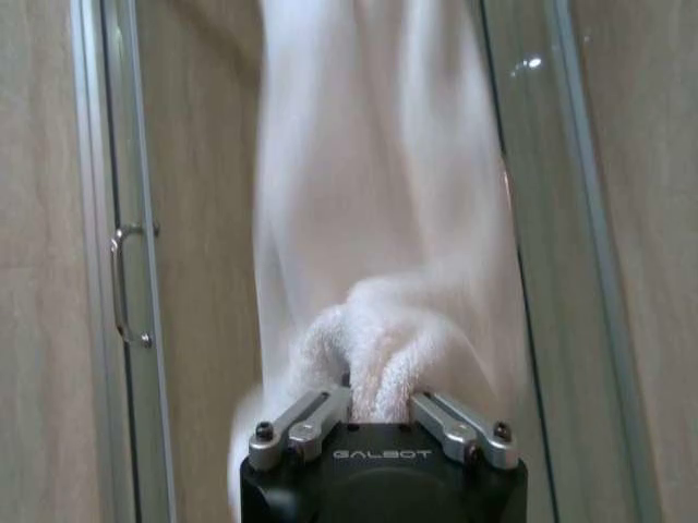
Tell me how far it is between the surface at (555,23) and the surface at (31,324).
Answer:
approx. 126.2 cm
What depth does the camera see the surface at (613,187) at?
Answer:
approx. 73.4 cm
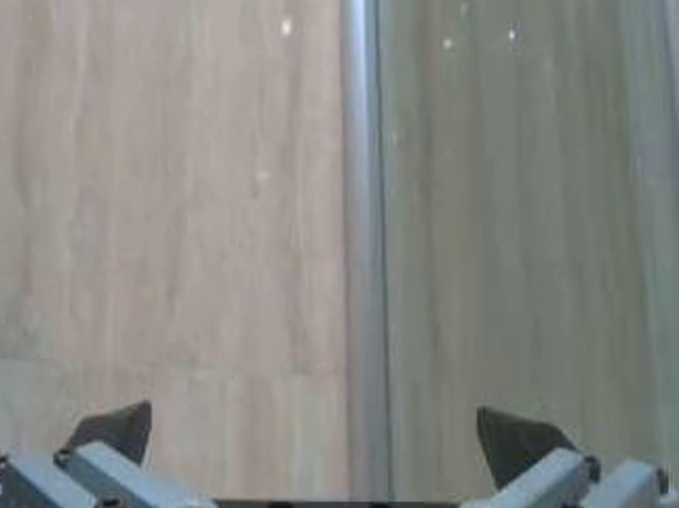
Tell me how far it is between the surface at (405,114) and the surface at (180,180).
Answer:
approx. 28.7 cm
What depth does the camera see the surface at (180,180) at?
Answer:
approx. 71.3 cm
